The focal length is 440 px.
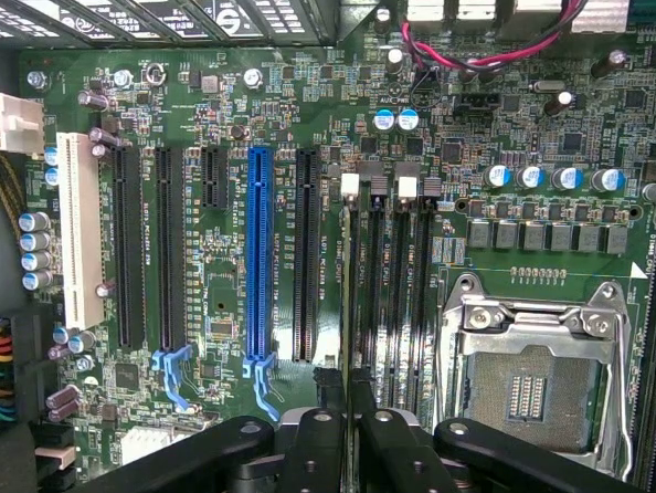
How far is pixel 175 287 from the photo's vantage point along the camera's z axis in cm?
19.9

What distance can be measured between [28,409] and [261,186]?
148 mm

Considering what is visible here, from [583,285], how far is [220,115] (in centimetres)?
16.9

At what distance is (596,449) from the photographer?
7.17 inches

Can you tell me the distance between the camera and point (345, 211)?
177mm

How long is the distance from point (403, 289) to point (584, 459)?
105 millimetres

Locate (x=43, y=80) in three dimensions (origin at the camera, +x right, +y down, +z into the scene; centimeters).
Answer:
(-12.9, -7.6, 19.5)

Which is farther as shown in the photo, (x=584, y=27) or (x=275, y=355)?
(x=275, y=355)

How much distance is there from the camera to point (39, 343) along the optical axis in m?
0.20

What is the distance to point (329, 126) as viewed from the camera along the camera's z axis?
0.18 m

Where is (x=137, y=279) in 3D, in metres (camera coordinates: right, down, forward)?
(-0.088, 0.015, 0.200)

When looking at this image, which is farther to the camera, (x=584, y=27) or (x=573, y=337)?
(x=573, y=337)

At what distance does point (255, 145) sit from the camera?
188 mm

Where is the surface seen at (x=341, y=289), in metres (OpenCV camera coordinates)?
(0.006, 0.019, 0.190)

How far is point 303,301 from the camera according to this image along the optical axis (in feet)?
0.63

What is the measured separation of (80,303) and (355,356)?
125 millimetres

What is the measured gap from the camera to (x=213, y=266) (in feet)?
0.65

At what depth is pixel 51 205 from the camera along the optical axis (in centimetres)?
20.2

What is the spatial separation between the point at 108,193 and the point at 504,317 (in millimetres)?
182

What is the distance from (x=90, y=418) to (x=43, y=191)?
114 mm

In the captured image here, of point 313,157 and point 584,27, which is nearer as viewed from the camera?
point 584,27
